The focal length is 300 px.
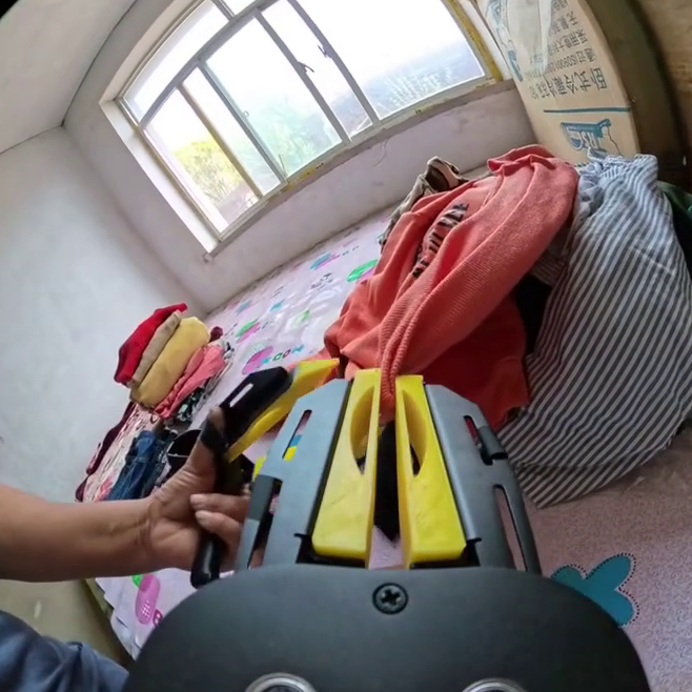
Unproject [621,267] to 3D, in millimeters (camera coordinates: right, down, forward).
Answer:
(295, -94, 227)

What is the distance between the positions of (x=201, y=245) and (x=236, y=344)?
1750 mm

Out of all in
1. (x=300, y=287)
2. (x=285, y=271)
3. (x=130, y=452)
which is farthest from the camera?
(x=285, y=271)

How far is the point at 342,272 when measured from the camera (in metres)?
1.44

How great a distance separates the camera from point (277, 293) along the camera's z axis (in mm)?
1926

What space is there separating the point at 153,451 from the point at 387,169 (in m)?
2.22

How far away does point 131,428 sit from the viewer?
1.69 metres

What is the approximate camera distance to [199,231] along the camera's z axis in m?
2.74

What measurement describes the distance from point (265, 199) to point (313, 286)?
1.48 metres

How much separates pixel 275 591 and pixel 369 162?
235.7cm

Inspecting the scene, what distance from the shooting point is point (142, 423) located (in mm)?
1583

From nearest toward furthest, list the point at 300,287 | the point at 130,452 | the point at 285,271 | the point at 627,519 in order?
the point at 627,519 → the point at 130,452 → the point at 300,287 → the point at 285,271

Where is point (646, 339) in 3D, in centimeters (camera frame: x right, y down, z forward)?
(30.3, -1.4, 20.1)

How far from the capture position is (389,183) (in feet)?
6.60

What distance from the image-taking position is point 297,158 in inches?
89.45

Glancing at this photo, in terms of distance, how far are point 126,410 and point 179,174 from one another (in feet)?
7.62

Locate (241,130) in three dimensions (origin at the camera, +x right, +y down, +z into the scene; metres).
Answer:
(-0.967, -1.896, 2.169)

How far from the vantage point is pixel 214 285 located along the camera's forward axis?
300.5cm

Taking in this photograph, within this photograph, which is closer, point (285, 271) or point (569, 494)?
point (569, 494)

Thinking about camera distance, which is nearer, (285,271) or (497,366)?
(497,366)

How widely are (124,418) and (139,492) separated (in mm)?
1670

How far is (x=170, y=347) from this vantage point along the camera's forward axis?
120.8cm

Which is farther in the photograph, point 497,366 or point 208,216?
point 208,216
